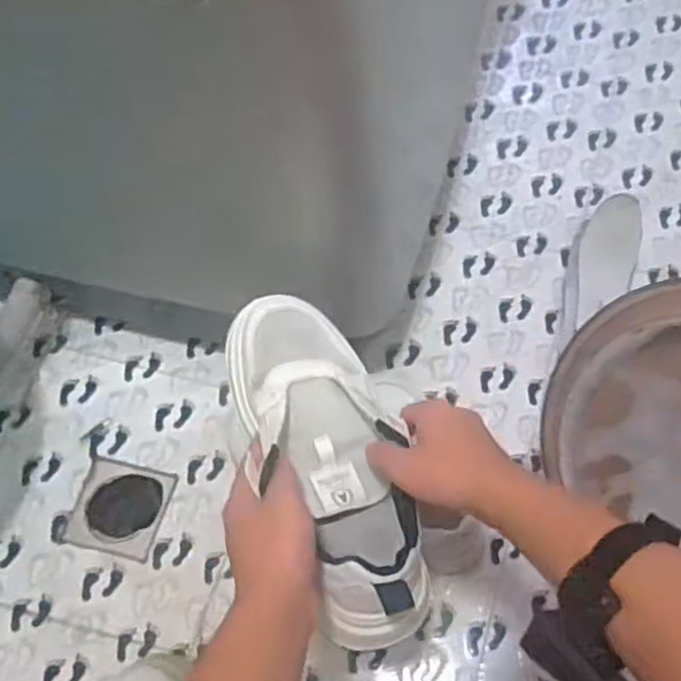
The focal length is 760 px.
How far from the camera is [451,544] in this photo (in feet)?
2.696

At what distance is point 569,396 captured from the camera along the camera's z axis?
26.43 inches

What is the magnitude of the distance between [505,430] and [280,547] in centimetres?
47.7

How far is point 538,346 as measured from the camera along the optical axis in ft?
3.048

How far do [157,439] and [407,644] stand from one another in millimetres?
380

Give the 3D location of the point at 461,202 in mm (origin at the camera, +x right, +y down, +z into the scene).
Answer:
(171, -181, 1032)

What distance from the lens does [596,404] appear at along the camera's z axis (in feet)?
2.155

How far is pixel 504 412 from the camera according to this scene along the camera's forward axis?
89.1 centimetres

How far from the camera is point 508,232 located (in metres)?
1.010

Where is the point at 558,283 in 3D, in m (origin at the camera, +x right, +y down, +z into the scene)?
(0.288, -0.071, 0.961)

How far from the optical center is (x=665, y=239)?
0.979m

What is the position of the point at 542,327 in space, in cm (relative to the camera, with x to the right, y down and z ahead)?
(26.2, -1.3, 93.9)

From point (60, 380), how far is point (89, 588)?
10.24 inches

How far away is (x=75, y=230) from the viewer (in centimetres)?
93.3

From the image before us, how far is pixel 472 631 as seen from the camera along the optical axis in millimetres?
793

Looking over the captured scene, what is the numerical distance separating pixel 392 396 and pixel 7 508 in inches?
17.91

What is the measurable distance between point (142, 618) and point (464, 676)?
1.164ft

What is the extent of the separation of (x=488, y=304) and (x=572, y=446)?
1.109 feet
